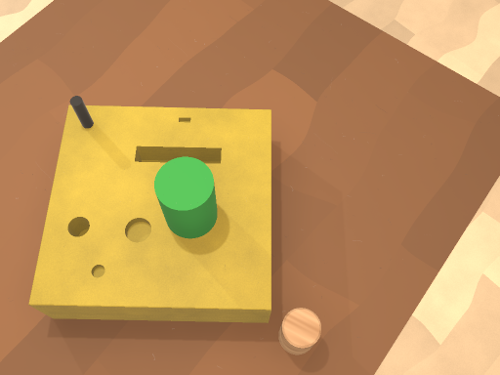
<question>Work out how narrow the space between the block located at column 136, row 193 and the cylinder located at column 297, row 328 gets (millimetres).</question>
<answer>9</answer>
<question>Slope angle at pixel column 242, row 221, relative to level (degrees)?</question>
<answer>0</answer>
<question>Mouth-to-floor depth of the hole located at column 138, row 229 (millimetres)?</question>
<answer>7</answer>
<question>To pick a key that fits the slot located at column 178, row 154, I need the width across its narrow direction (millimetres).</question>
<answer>13</answer>
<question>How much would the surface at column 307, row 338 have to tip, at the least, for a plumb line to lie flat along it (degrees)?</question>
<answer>89</answer>
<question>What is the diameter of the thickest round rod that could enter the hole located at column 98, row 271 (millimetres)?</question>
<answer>9</answer>
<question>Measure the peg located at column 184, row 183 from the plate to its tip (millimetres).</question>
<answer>49</answer>
